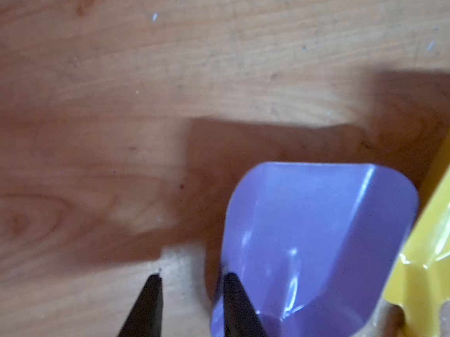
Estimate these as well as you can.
<question>Before grasping the shovel at pixel 320,221, should you move the gripper right?</question>
<answer>Yes.</answer>
<question>in gripper-cam coordinates, is the shovel at pixel 320,221 an up move or a down move?</question>
<answer>Up.</answer>
